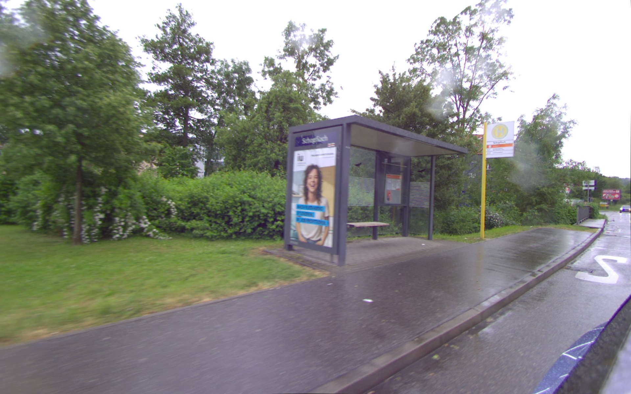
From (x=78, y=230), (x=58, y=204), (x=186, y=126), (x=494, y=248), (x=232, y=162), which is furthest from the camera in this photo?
(x=186, y=126)

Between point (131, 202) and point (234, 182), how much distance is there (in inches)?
122

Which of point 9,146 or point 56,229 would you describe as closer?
point 9,146

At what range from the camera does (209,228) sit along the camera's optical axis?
34.5 feet

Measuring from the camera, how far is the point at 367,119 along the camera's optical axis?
565 centimetres

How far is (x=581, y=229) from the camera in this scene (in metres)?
14.2

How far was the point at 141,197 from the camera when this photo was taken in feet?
33.0

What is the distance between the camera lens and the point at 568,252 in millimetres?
8014

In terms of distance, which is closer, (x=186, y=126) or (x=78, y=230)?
(x=78, y=230)

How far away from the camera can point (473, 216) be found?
52.9 feet

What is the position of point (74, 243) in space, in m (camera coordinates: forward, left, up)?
(8.53, 6.19, -1.27)

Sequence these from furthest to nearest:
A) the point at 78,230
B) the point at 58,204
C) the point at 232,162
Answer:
the point at 232,162
the point at 58,204
the point at 78,230

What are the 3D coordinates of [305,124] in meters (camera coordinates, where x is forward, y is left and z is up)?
(6.39, 0.11, 1.29)

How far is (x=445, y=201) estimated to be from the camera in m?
14.2

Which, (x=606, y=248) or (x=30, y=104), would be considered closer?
(x=30, y=104)

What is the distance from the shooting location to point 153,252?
25.4 ft

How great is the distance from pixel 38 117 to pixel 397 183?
905 centimetres

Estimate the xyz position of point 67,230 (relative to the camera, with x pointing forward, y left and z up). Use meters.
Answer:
(9.19, 6.86, -1.01)

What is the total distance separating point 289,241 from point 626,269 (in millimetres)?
7122

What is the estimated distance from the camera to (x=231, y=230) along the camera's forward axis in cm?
1030

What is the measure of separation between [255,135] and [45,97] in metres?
11.2

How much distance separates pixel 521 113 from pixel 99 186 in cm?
2276

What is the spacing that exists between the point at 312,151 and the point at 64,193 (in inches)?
301
